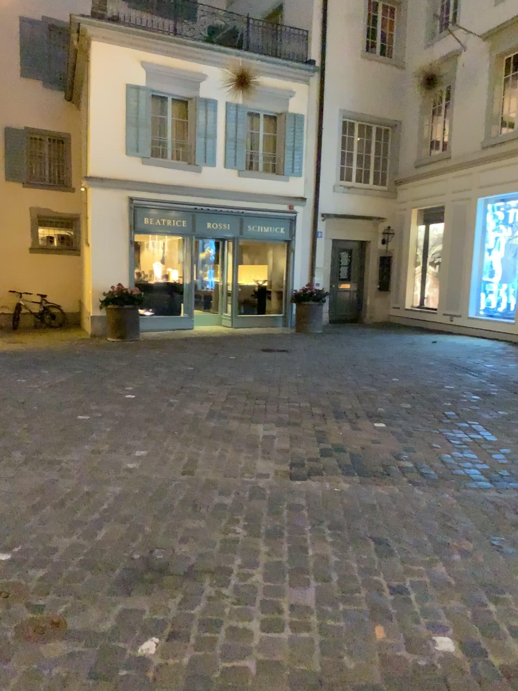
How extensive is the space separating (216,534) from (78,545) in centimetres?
64

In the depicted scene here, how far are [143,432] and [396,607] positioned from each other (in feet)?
9.09

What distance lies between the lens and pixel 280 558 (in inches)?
101

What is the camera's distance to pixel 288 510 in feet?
10.2

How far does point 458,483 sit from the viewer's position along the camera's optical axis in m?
3.59

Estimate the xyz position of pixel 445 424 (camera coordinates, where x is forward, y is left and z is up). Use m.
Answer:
(4.90, -1.60, -0.73)

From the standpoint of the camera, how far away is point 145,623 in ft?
6.78

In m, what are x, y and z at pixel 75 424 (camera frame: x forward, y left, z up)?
(4.72, 1.50, -0.71)

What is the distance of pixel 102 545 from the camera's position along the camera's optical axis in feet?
8.73

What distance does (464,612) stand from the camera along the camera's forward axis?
2176 millimetres

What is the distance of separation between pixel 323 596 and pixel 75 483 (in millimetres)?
1805

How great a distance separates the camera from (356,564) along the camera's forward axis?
2.54 m

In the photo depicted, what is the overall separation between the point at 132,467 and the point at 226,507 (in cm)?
90

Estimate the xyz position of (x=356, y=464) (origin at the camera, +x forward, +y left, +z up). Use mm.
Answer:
(3904, -669, -861)

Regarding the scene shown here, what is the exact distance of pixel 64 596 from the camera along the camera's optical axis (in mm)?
2225

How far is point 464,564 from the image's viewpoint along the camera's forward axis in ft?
8.39
